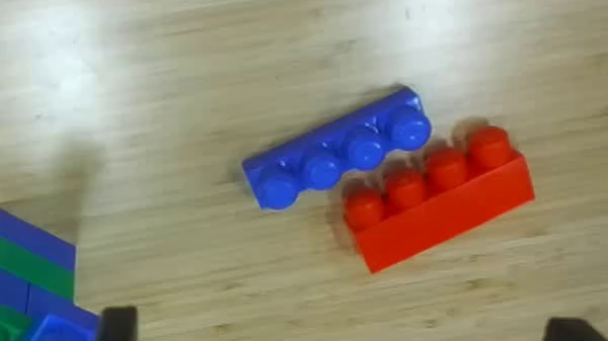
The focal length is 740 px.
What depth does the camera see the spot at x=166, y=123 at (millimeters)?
roughly 500 mm
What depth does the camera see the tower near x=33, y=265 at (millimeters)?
roughly 455 mm
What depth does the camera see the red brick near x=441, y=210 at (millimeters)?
roughly 541 mm
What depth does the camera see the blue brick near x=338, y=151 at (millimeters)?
roughly 510 mm
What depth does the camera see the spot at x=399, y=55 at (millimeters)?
roughly 522 mm
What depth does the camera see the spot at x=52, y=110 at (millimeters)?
roughly 478 mm
